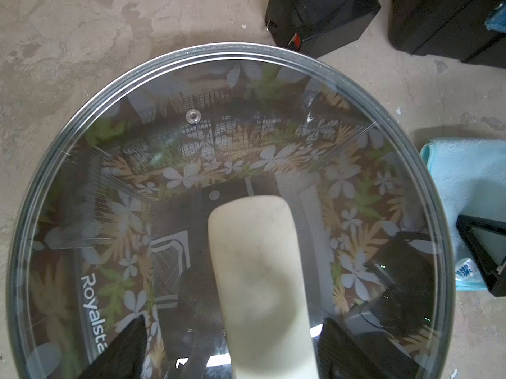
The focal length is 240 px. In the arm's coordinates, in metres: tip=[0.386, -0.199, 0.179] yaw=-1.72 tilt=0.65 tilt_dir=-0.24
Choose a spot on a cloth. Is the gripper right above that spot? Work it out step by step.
Cloth: pixel (490, 186)
Spot straight below the gripper: (234, 323)
Offset right in the picture: about 0.304 m
Offset up in the picture: about 0.091 m
Picture right, in the arm's axes = (cos(yaw), sin(yaw)) = (cos(-1.72), sin(-1.72)) = (-0.149, -0.989)
Picture up, in the arm's axes = (-sin(yaw), cos(yaw)) = (0.989, -0.149)
Move = offset right * picture right + offset up * picture up = 0.304 * (-0.149, -0.989) + 0.091 * (0.989, -0.149) = (0.045, -0.314) m
New position = tip + move = (0.386, -0.199) + (0.045, -0.314) = (0.431, -0.513) m
Distance to move = sqrt(0.045^2 + (-0.314)^2) = 0.317 m
Lined up (within 0.02 m)? 0.317 >= 0.02, so no
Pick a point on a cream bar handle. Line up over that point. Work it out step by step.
Cream bar handle: pixel (262, 268)
Spot straight below the gripper: (234, 323)
Offset right in the picture: about 0.013 m
Offset up in the picture: about 0.022 m
Picture right, in the arm's axes = (cos(yaw), sin(yaw)) = (cos(-1.72), sin(-1.72)) = (-0.149, -0.989)
Picture up, in the arm's axes = (-sin(yaw), cos(yaw)) = (0.989, -0.149)
Move = offset right * picture right + offset up * picture up = 0.013 * (-0.149, -0.989) + 0.022 * (0.989, -0.149) = (0.020, -0.016) m
New position = tip + move = (0.386, -0.199) + (0.020, -0.016) = (0.406, -0.215) m
Distance to move = sqrt(0.020^2 + (-0.016)^2) = 0.026 m
Lined up to begin with (within 0.02 m)? 0.026 >= 0.02, so no
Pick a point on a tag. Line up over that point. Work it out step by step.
Tag: pixel (463, 273)
Spot straight below the gripper: (234, 323)
Offset right in the picture: about 0.260 m
Offset up in the picture: about 0.001 m
Picture right, in the arm's axes = (cos(yaw), sin(yaw)) = (cos(-1.72), sin(-1.72)) = (-0.149, -0.989)
Picture up, in the arm's axes = (-sin(yaw), cos(yaw)) = (0.989, -0.149)
Move = offset right * picture right + offset up * picture up = 0.260 * (-0.149, -0.989) + 0.001 * (0.989, -0.149) = (-0.038, -0.257) m
New position = tip + move = (0.386, -0.199) + (-0.038, -0.257) = (0.348, -0.456) m
Distance to move = sqrt((-0.038)^2 + (-0.257)^2) = 0.260 m
Lined up to begin with (within 0.02 m)? 0.260 >= 0.02, so no
